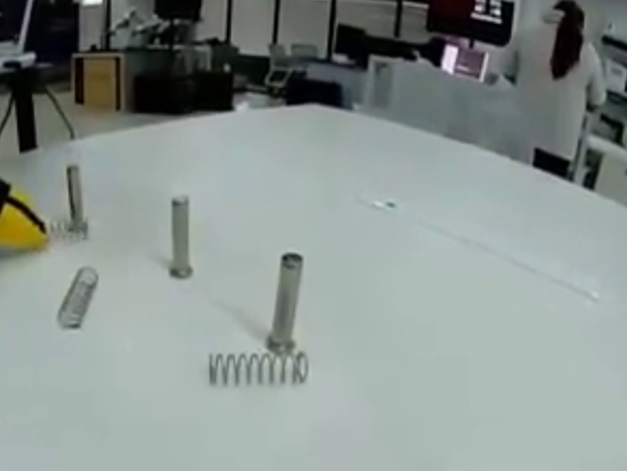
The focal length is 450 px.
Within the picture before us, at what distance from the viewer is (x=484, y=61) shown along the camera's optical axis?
2.99 metres

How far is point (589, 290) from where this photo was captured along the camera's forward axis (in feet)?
1.34

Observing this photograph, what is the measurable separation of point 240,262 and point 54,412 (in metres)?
0.19

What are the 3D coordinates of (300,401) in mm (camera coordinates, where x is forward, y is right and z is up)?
(221, -5, -84)

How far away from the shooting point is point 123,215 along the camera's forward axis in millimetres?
400

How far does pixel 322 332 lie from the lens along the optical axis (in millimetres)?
279

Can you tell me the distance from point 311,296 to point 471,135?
1.09 meters

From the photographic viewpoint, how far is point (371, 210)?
49.8 cm

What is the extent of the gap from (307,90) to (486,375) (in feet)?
15.19

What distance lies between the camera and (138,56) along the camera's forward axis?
4623 mm

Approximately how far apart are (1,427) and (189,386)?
10.0 cm

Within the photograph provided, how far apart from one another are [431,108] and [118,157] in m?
0.94

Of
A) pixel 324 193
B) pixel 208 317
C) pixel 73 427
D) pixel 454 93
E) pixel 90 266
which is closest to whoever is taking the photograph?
pixel 73 427

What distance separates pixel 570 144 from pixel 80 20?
624.4cm

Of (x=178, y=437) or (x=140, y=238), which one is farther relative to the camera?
(x=140, y=238)

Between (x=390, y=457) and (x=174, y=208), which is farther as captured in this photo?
(x=174, y=208)

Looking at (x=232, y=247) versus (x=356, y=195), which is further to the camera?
(x=356, y=195)

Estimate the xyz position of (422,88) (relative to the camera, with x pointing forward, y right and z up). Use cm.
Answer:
(123.7, 32.5, 42.1)

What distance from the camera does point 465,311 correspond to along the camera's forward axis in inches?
12.99

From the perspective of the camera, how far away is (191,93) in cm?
500.6

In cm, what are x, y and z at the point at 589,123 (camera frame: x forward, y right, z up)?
(211.5, 154.5, 64.6)

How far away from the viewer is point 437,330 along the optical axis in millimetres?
300

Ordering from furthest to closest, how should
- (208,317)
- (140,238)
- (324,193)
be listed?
(324,193)
(140,238)
(208,317)
